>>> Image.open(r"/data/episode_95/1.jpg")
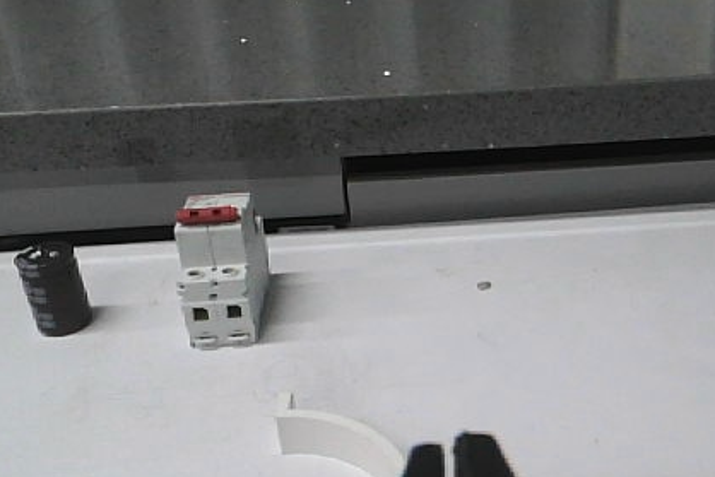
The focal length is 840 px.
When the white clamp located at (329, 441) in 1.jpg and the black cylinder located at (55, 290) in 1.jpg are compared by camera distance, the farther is the black cylinder.
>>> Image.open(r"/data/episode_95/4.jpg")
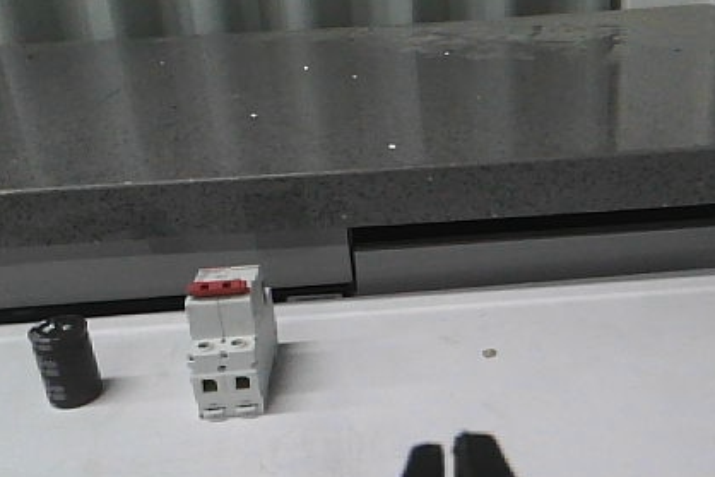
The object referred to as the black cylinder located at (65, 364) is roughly 54 mm long.
